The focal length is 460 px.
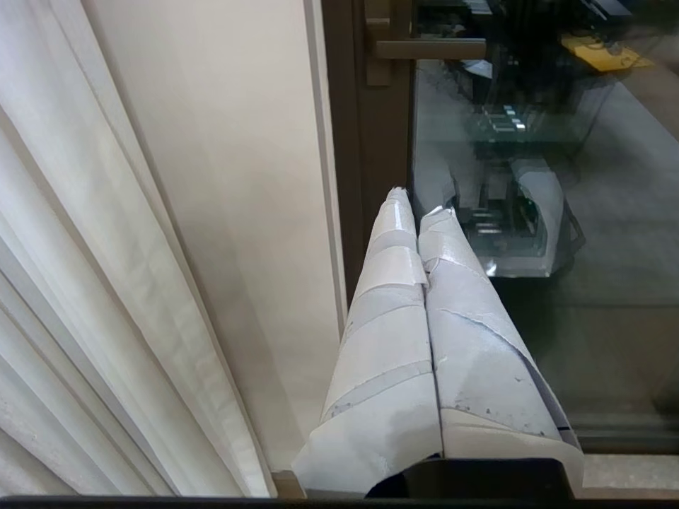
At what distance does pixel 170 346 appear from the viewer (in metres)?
0.540

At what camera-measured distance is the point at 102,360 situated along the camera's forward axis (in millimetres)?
501

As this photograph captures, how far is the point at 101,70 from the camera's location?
0.412 m

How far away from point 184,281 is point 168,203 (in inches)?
4.09

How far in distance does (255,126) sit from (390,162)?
19.6cm

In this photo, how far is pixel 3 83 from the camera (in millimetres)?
342

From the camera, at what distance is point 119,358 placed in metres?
0.505

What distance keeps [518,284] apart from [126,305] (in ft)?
1.979

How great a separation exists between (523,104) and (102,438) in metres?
0.693

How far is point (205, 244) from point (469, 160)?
0.372 meters

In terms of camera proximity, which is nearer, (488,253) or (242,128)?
(242,128)

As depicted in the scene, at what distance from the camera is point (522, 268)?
749mm

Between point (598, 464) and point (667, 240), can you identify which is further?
point (598, 464)

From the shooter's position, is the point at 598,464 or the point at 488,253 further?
the point at 598,464

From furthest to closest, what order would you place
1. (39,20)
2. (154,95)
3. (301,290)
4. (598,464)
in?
(598,464)
(301,290)
(154,95)
(39,20)

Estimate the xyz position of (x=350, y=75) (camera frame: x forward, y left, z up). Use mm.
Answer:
(535, -14, 208)

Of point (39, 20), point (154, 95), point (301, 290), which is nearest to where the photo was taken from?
point (39, 20)

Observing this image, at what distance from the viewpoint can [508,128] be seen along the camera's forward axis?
58.9 centimetres

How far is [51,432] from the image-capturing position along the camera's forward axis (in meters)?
0.558

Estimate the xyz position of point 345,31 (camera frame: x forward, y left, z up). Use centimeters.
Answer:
(50.2, -0.8, 24.3)

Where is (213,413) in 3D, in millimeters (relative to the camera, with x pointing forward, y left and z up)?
(645, 173, -221)

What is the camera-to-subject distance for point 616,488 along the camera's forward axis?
3.429 feet

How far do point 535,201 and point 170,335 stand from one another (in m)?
0.527
